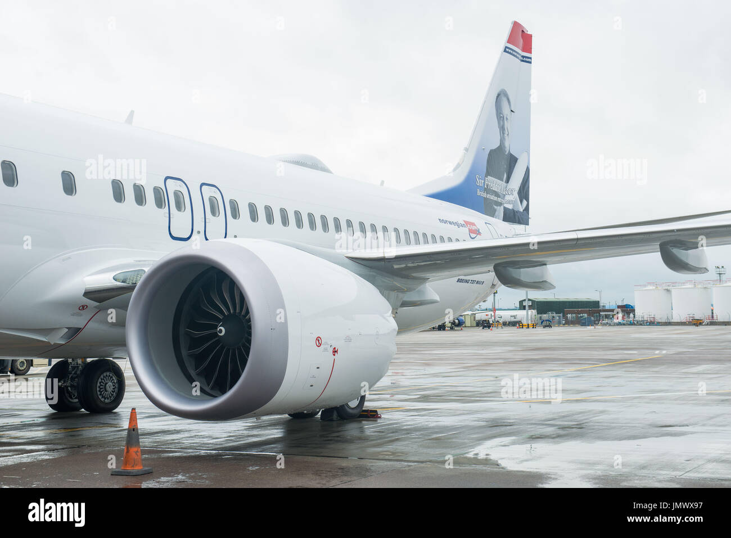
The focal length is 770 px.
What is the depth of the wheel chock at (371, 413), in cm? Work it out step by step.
Endpoints: (359, 415), (381, 415)
Real size ≈ 30.5 cm
Apparent size = 381 - 359 = 22 px
Depth = focal length × real size / apparent size = 770 × 30.5 / 22 = 1067.5 cm
